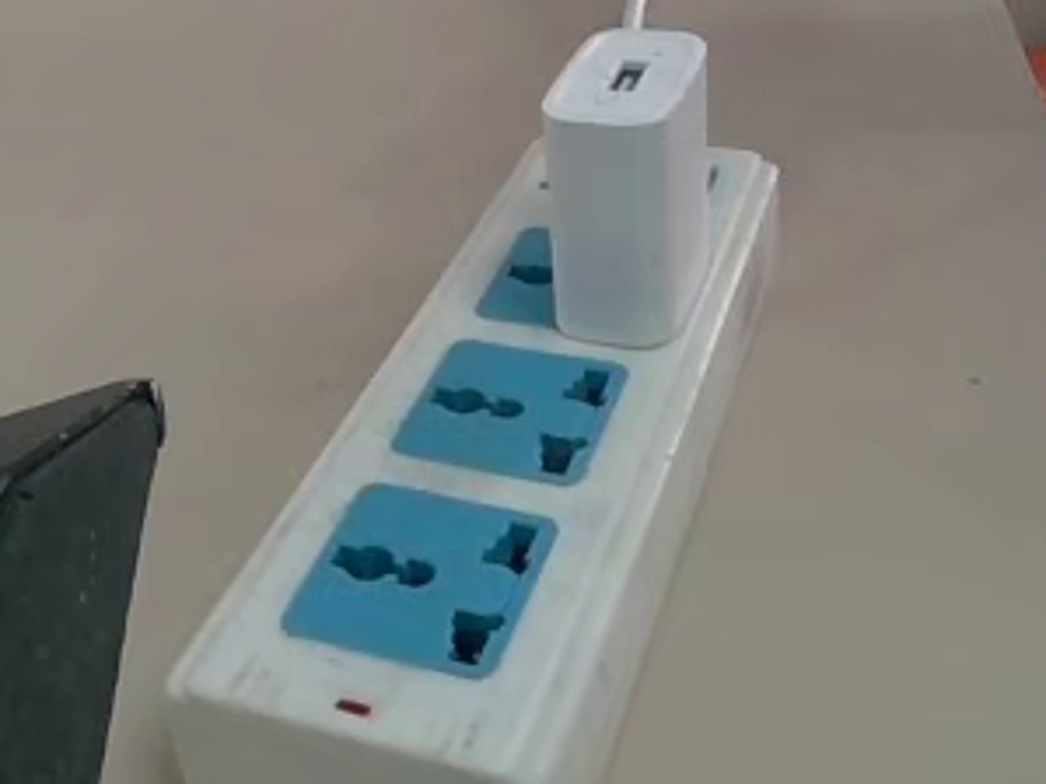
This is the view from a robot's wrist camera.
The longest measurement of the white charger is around 5.8 centimeters.
